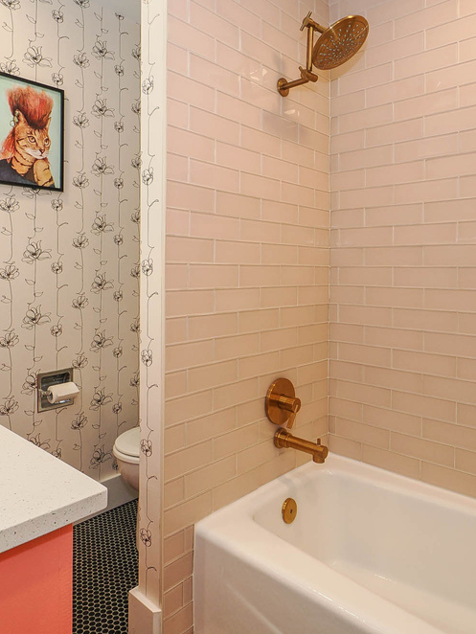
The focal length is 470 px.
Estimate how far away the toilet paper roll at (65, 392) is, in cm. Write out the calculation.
Edges: (46, 397), (79, 388)
Physical size ≈ 15.5 cm
Size in the image = √((79 − 46)² + (397 − 388)²) = 34 px
Depth = focal length × physical size ÷ size in the image = 470 × 15.5 ÷ 34 = 214.3 cm
